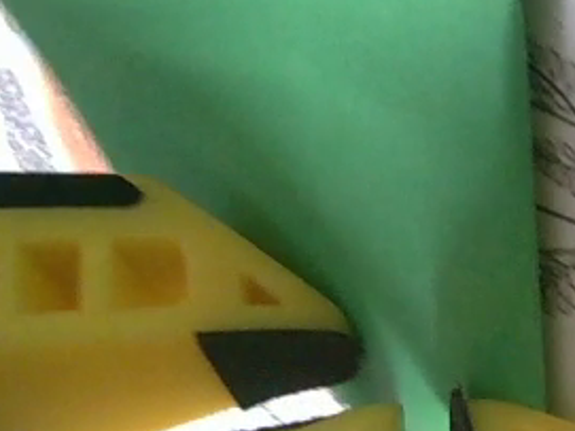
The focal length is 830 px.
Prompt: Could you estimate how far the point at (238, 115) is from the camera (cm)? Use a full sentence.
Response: The point at (238, 115) is at a depth of 11.0 cm.

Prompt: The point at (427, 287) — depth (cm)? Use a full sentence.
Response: The z-distance from the camera to the point at (427, 287) is 9.4 cm.

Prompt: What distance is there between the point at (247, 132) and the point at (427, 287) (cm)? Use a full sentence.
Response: Measured point to point, the point at (247, 132) and the point at (427, 287) are 3.3 cm apart.

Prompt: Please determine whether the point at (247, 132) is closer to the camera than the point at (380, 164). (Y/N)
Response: N.

